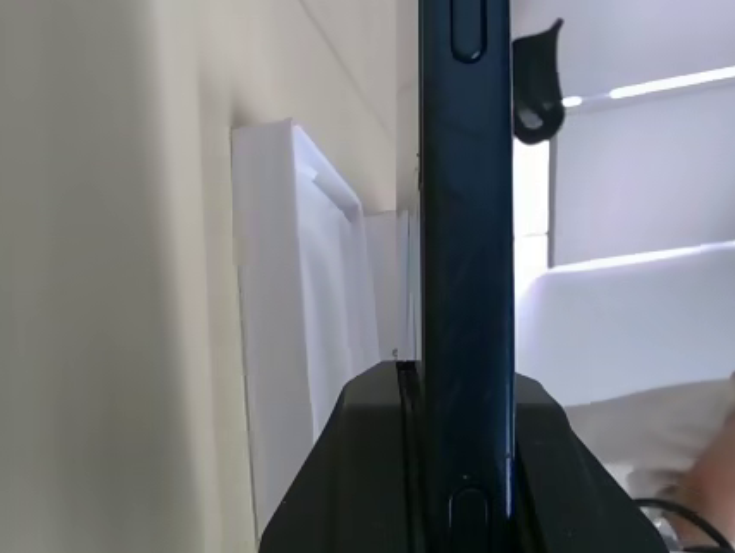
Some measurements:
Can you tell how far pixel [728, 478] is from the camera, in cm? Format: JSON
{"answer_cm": 84.6}
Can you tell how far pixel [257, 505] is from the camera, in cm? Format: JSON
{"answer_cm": 21.0}
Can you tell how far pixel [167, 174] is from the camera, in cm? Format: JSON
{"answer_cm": 18.9}
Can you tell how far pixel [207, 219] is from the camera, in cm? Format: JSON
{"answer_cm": 21.0}
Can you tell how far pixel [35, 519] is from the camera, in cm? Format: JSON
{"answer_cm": 11.7}
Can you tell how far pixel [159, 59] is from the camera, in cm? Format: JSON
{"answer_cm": 19.4}
